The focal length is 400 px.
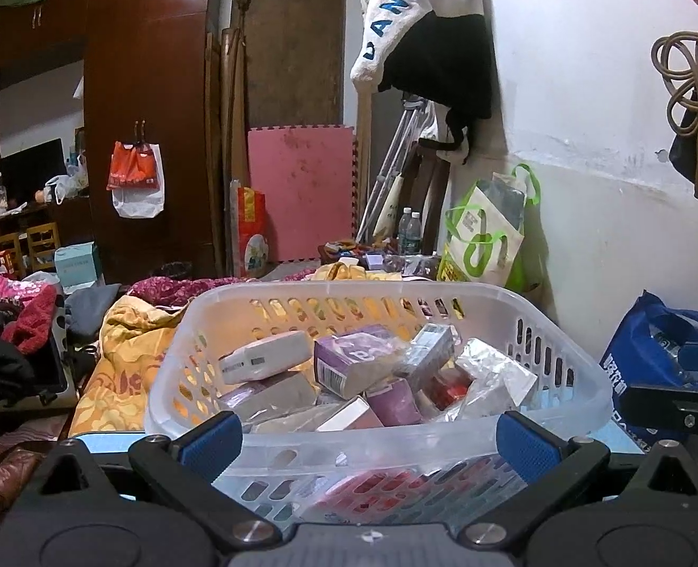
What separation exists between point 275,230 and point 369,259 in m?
1.249

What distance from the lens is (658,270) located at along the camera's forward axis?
0.618m

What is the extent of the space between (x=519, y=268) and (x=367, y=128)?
1.966m

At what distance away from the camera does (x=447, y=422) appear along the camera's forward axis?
17.7cm

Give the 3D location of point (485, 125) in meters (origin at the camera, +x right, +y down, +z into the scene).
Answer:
(0.460, -0.558, 1.232)

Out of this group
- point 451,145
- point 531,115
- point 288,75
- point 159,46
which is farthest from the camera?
point 288,75

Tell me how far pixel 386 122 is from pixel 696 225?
7.081ft

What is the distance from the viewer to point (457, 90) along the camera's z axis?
3.636ft

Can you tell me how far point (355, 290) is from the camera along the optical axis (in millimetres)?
338

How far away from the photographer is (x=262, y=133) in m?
2.446

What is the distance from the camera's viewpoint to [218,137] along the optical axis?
7.344 feet

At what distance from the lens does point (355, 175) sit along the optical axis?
8.856ft

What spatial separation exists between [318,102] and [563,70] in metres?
2.011

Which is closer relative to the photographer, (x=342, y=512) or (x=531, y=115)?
(x=342, y=512)

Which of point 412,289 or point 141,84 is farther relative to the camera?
point 141,84

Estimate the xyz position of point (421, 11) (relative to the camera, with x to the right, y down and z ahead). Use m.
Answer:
(0.197, -0.804, 0.940)

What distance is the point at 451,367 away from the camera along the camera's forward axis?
12.80 inches

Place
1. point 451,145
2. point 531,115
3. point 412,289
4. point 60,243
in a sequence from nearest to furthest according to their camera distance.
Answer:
point 412,289
point 531,115
point 451,145
point 60,243

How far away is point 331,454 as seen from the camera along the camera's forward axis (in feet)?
0.548

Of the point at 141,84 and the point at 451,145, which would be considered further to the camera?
the point at 141,84

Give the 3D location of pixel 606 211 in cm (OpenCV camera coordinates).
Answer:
(58.4, -18.0, 75.5)

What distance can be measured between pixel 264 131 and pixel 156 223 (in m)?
0.911

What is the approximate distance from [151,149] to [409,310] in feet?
6.945
